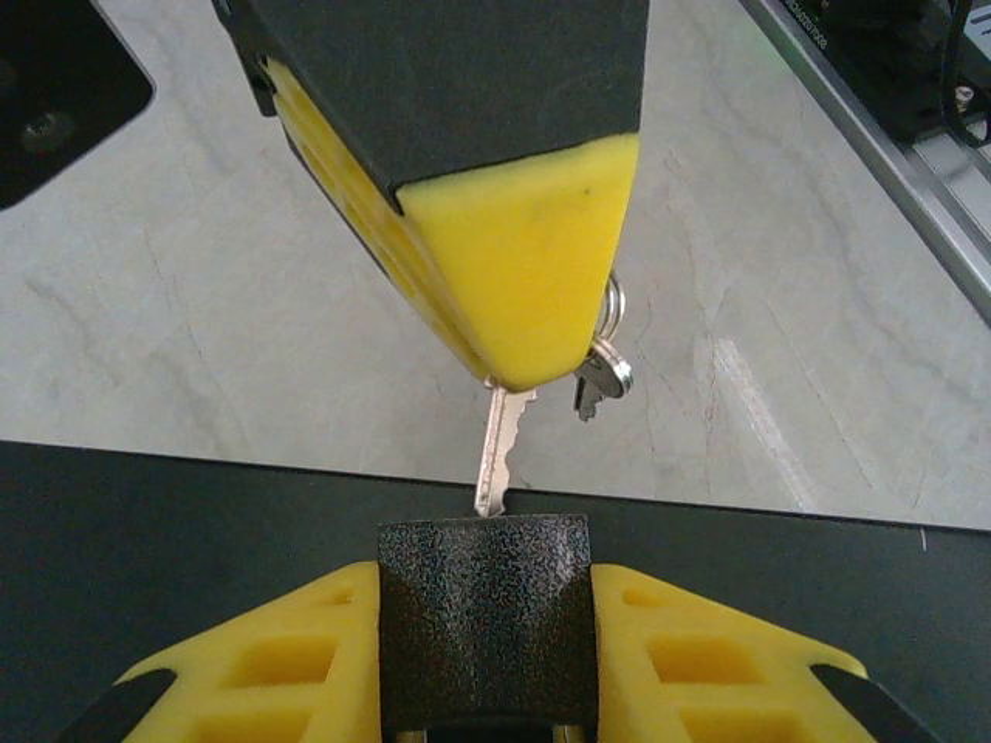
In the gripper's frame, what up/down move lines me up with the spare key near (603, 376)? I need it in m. up: 0.024
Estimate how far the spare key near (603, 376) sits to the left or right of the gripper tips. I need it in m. right: 0.020
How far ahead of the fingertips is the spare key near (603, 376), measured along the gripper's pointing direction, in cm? 3.0
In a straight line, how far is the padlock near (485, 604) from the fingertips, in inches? 0.6
